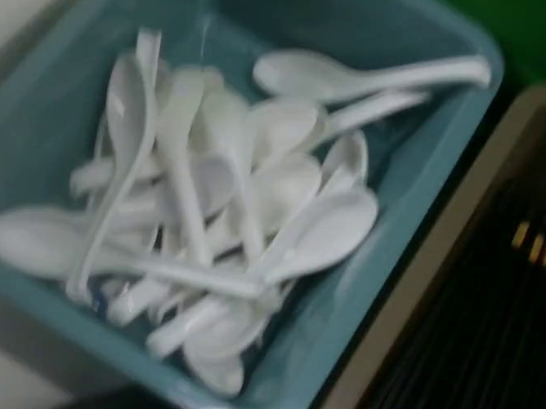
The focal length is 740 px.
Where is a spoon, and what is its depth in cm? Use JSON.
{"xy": [294, 72], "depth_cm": 49.7}
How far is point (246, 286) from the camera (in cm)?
42.5
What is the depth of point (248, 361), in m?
0.447
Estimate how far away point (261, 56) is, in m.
0.515
